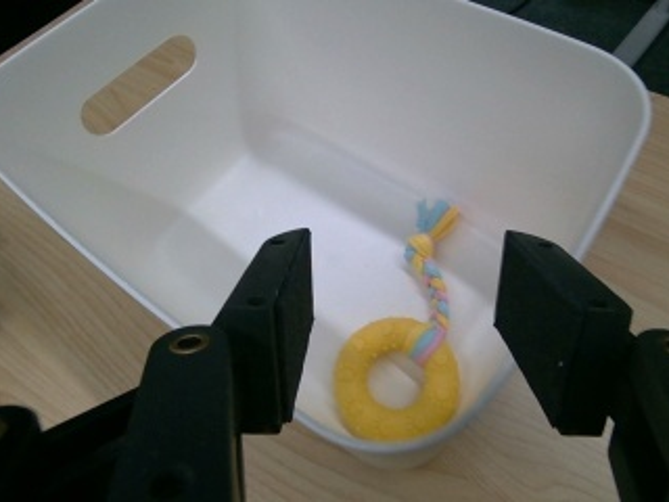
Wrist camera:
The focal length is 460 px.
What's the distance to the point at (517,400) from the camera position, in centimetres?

25 centimetres

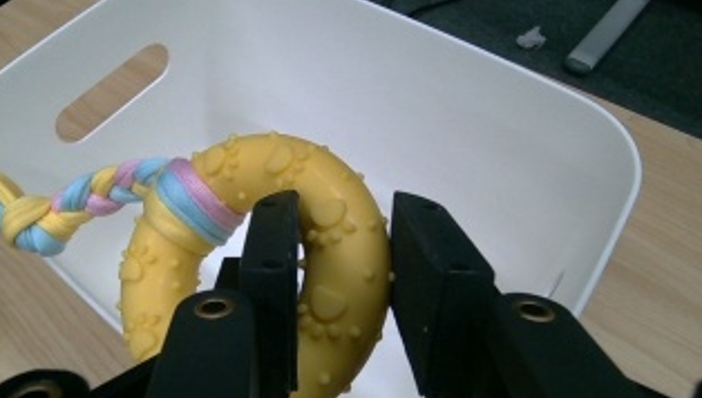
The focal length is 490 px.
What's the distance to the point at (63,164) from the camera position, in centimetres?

27 centimetres

